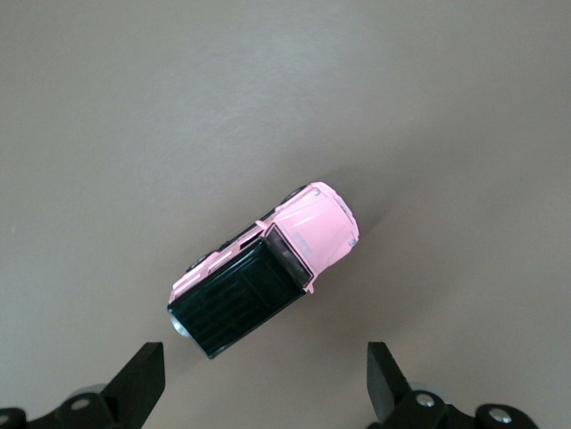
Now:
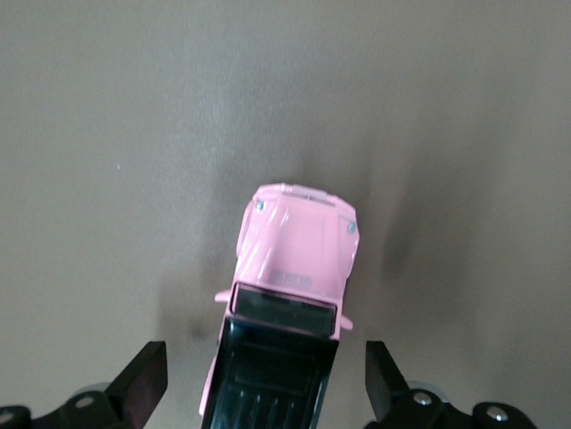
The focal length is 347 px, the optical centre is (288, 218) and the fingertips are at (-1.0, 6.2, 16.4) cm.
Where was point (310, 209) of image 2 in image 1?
[340, 216]
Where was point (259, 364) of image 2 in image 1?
[258, 273]
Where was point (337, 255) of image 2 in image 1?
[333, 251]
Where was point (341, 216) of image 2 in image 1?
[351, 232]
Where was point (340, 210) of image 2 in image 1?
[353, 229]
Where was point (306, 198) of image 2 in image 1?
[341, 209]
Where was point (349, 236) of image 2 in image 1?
[347, 246]
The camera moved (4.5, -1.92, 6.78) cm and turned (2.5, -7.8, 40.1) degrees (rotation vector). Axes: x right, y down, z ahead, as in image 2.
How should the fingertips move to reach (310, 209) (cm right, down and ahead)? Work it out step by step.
Same point in image 1: (340, 216)
Lens distortion: small
With the camera's turn undone = (340, 216) rotated by (-2.5, 7.8, -40.1) degrees = (377, 180)
Disparity in x = 377 - 310 = 67 px
Pixels from centre = 377 - 288 = 89 px
Depth = (focal length * move right - pixels from centre * move ahead) / disparity = (347 * 4.5 - 89 * 6.78) / 67 = (1561.5 - 603.42) / 67 = 958.08 / 67 = 14.3 cm
Right of the camera = (x - centre x) * depth / focal length = (310 - 288) * 14.3 / 347 = 0.9 cm
Down from the camera = (y - centre y) * depth / focal length = (209 - 218) * 14.3 / 347 = -0.4 cm
Offset = (right, down, depth) - fingertips = (0.9, -0.4, 14.3) - (-1.0, 6.2, 16.4) = (1.9, -6.6, -2.1) cm
Would closing now pinch that exact spot? no
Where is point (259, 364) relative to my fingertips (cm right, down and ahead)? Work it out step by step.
Same point in image 1: (258, 273)
Lens distortion: small
With the camera's turn undone = (258, 273) rotated by (-2.5, 7.8, -40.1) degrees = (350, 278)
Disparity in x = 350 - 259 = 91 px
Pixels from centre = 350 - 288 = 62 px
Depth = (focal length * move right - pixels from centre * move ahead) / disparity = (347 * 4.5 - 62 * 6.78) / 91 = (1561.5 - 420.36) / 91 = 1141.14 / 91 = 12.5 cm
Right of the camera = (x - centre x) * depth / focal length = (259 - 288) * 12.5 / 347 = -1.0 cm
Down from the camera = (y - centre y) * depth / focal length = (364 - 218) * 12.5 / 347 = 5.3 cm
Offset = (right, down, depth) - fingertips = (-1.0, 5.3, 12.5) - (-1.0, 6.2, 16.4) = (0.0, -0.9, -3.9) cm
Would closing now pinch that exact spot? maybe
